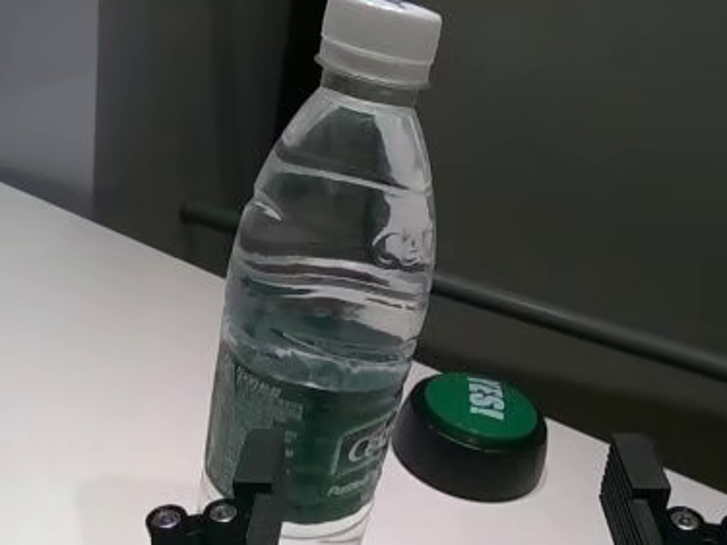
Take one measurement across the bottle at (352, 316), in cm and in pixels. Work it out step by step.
True size ~ 6.3 cm
Edges: (226, 291), (422, 330)
Size in the image = sqrt((422 - 226)**2 + (330 - 291)**2) = 200 px
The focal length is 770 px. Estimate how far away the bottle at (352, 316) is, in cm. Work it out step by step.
Distance from the camera = focal length * true size / size in the image = 770 * 6.3 / 200 = 24.3 cm
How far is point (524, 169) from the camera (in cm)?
91.1
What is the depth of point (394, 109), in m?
0.217
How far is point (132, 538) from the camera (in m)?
0.329
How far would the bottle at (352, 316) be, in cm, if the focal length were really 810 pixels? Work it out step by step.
Distance from the camera = focal length * true size / size in the image = 810 * 6.3 / 200 = 25.5 cm
